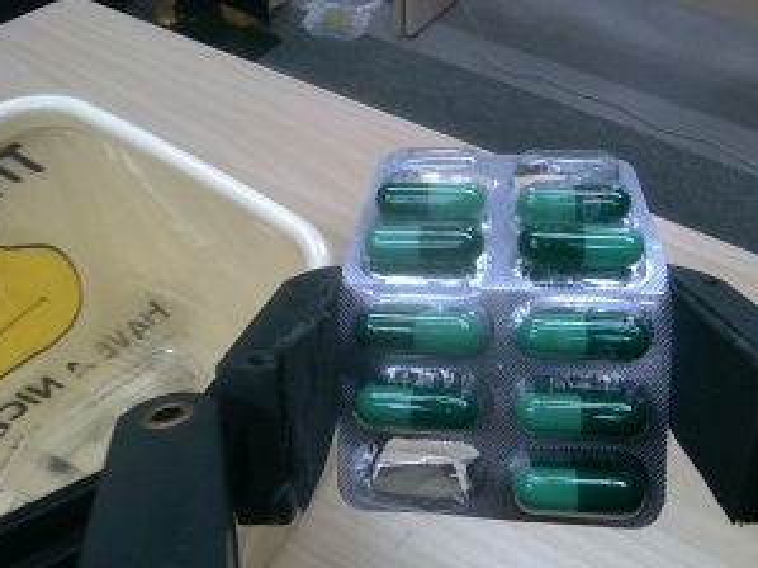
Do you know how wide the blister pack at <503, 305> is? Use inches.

2.1 in

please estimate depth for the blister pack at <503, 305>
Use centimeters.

8.8 cm

